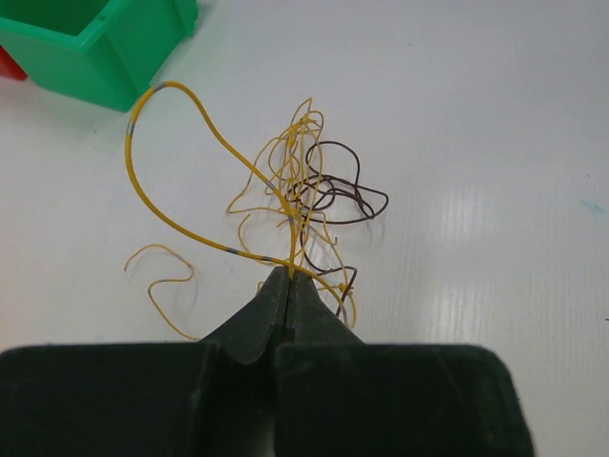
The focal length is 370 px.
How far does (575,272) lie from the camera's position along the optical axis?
268 millimetres

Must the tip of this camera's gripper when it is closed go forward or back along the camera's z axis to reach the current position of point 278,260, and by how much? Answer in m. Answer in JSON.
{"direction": "forward", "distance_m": 0.124}

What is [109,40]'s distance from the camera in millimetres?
288

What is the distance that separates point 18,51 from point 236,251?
0.812ft

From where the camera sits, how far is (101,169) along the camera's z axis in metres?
0.317

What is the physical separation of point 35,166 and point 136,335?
0.186m

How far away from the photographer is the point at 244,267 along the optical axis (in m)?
0.277

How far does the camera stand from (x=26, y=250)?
0.941ft

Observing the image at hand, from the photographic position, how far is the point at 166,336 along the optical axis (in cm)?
25.7

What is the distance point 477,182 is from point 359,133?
0.106 meters

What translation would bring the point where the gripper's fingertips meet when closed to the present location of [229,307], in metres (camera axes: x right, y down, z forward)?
(-0.049, 0.036, 0.115)

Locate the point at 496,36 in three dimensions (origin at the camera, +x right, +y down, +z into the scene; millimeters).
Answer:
(192, -200, 374)

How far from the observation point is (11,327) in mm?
262

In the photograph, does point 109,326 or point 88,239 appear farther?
point 88,239

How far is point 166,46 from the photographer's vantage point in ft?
1.190

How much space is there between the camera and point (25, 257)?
28.4 centimetres

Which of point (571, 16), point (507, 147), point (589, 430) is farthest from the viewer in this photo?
point (571, 16)

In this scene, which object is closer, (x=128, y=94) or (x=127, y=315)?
(x=127, y=315)

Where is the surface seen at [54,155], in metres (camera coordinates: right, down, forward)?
(-0.223, -0.069, 0.325)

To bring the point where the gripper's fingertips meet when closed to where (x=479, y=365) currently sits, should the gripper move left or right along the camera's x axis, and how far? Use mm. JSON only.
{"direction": "right", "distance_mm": 21}

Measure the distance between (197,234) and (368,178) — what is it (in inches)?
5.69

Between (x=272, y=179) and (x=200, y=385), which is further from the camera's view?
(x=272, y=179)

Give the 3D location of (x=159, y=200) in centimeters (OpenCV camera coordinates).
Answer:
(-12.1, -2.7, 30.3)

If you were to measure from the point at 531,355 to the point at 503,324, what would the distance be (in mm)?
25

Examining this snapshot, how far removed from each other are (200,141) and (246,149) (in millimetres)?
43

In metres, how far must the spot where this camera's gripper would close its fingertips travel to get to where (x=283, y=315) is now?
0.055

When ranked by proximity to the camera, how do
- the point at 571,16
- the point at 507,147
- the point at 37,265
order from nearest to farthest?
the point at 37,265
the point at 507,147
the point at 571,16
